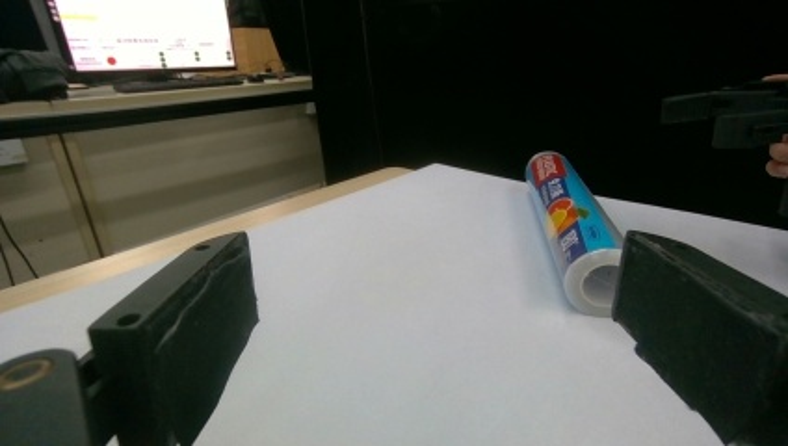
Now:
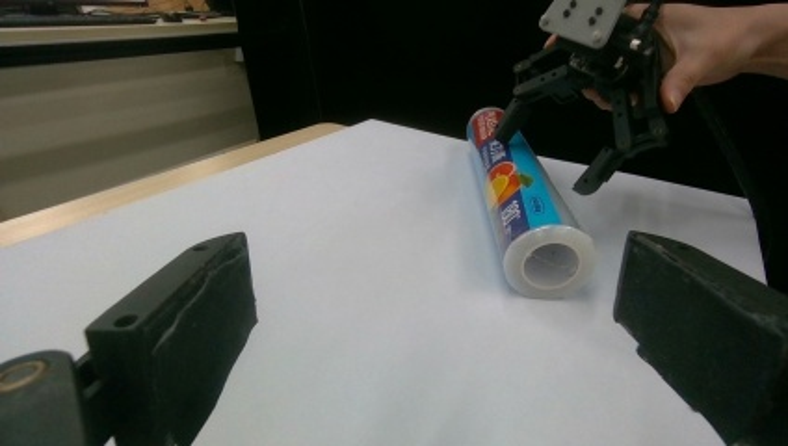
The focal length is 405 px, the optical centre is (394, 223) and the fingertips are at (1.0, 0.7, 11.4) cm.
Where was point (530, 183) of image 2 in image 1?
[587, 215]
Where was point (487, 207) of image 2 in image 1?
[547, 236]
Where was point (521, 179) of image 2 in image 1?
[578, 212]
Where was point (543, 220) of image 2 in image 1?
[599, 244]
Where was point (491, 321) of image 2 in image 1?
[549, 334]
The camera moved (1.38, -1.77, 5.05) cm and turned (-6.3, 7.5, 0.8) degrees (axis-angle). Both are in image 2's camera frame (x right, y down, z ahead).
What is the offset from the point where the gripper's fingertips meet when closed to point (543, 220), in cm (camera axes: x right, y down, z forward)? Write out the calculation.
In image 1: (599, 244)
Lens distortion: small
Without the rotation = (599, 244) rotated by (6.3, -7.5, -0.8) degrees = (536, 197)
Shift in y = 197 - 220 = -23 px
Pixels from centre = 197 - 223 = -26 px
Depth = (focal length · move down - pixels from centre · move ahead) / shift = (405 · (-1.77) - (-26) · 5.05) / (-23) = (-716.85 - (-131.3)) / (-23) = -585.55 / (-23) = 25.5 cm
Right of the camera = (x - centre x) · depth / focal length = (543 - 394) · 25.5 / 405 = 9.4 cm
Down from the camera = (y - centre y) · depth / focal length = (220 - 223) · 25.5 / 405 = -0.2 cm
Offset = (right, down, depth) - fingertips = (9.4, -0.2, 25.5) - (1.0, 0.7, 11.4) = (8.4, -0.9, 14.1) cm
Is that point where the fingertips would close? no
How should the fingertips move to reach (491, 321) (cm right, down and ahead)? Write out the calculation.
In image 1: (549, 334)
Lens distortion: small
Without the rotation = (549, 334) rotated by (6.3, -7.5, -0.8) degrees = (489, 282)
Shift in y = 282 - 321 = -39 px
Pixels from centre = 282 - 223 = 59 px
Depth = (focal length · move down - pixels from centre · move ahead) / shift = (405 · (-1.77) - 59 · 5.05) / (-39) = (-716.85 - 297.95) / (-39) = -1014.8 / (-39) = 26.0 cm
Right of the camera = (x - centre x) · depth / focal length = (491 - 394) · 26.0 / 405 = 6.2 cm
Down from the camera = (y - centre y) · depth / focal length = (321 - 223) · 26.0 / 405 = 6.3 cm
Offset = (right, down, depth) - fingertips = (6.2, 6.3, 26.0) - (1.0, 0.7, 11.4) = (5.2, 5.6, 14.6) cm
Is that point where the fingertips would close? no
